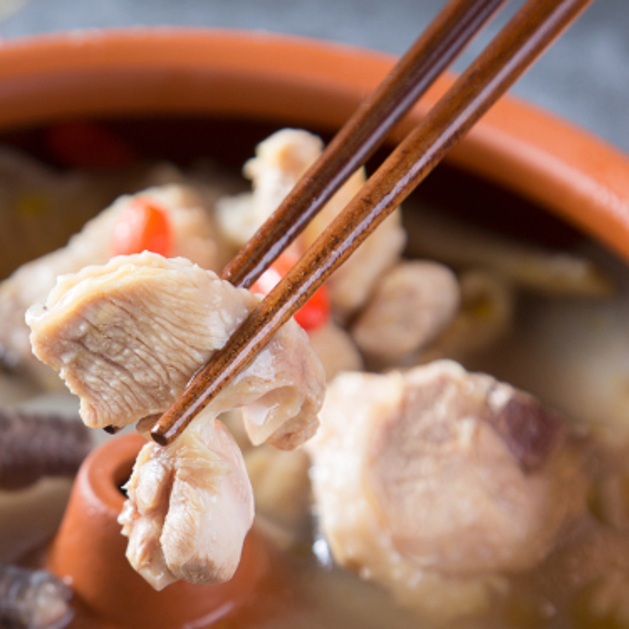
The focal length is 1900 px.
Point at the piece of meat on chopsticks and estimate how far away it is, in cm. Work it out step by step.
Pixel: (148, 369)
Endpoints: (119, 259), (233, 572)
Size in the image = √((233 - 119)² + (572 - 259)²) = 333 px
Physical size ≈ 4.3 cm
Distance from the camera = focal length · physical size / size in the image = 1900 · 4.3 / 333 = 24.5 cm
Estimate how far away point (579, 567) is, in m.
0.321
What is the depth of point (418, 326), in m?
0.341
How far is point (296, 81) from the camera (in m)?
0.346
